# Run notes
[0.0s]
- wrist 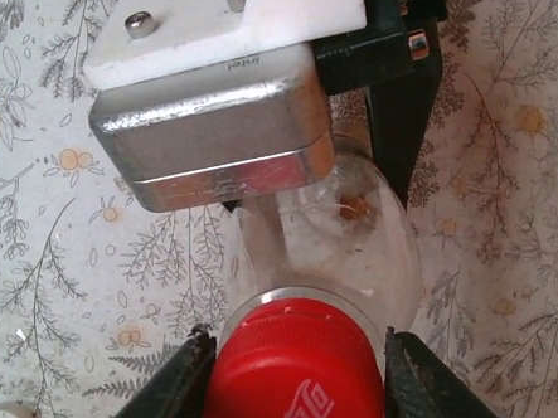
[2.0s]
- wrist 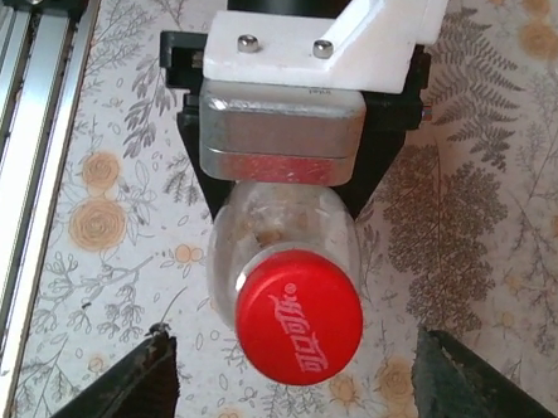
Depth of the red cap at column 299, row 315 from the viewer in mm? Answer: 110 mm
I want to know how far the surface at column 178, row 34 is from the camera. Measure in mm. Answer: 169 mm
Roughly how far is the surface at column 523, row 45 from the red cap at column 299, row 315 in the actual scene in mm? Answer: 423 mm
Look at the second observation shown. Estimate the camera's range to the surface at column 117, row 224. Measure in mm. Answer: 357 mm
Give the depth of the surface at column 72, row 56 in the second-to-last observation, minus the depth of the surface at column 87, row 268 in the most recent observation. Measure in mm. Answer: -47 mm
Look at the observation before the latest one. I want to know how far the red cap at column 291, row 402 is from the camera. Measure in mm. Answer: 78 mm
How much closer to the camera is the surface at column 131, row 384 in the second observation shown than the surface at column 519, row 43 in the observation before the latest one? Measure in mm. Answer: 251 mm
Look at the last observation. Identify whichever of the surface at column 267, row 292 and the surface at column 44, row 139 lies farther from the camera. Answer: The surface at column 44, row 139
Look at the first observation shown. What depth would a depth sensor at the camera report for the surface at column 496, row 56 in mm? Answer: 322 mm
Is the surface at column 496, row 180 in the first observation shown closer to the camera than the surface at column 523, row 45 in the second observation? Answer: Yes
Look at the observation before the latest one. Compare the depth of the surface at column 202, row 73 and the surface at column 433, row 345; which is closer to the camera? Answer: The surface at column 202, row 73
